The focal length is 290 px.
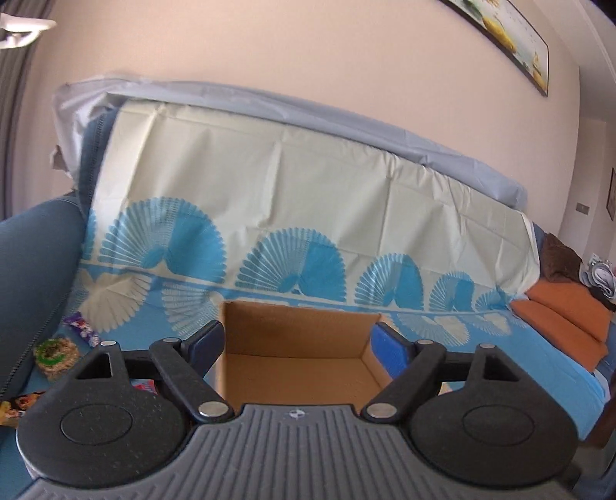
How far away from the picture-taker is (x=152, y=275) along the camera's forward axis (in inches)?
19.65

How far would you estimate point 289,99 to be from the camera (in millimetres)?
703

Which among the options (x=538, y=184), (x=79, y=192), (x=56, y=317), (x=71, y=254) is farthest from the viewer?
(x=538, y=184)

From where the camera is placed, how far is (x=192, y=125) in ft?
1.86

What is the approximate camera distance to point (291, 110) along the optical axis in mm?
646

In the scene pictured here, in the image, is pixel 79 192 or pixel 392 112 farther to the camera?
pixel 392 112

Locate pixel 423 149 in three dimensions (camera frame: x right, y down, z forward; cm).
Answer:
(40.3, -35.2, 82.4)

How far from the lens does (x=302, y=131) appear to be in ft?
2.16

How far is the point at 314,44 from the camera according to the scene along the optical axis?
0.70m

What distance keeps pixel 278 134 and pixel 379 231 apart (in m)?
0.36

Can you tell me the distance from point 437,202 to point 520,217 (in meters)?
0.61

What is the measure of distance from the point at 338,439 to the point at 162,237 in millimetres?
550

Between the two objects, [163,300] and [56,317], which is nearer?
[56,317]

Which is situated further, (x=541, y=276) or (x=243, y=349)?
(x=541, y=276)

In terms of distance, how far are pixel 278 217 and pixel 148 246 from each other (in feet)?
0.94

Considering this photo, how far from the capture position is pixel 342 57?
2.409 feet

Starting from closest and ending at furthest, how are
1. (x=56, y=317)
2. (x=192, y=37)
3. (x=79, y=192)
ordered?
(x=56, y=317) < (x=79, y=192) < (x=192, y=37)

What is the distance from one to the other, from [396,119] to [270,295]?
0.71 metres

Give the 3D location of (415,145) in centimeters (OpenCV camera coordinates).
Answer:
(37.9, -36.6, 82.8)

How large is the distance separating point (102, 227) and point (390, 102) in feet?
2.96

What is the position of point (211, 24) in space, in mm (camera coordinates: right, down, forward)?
(-257, -686, 602)

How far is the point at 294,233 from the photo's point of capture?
0.64 m

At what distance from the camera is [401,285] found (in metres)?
0.78
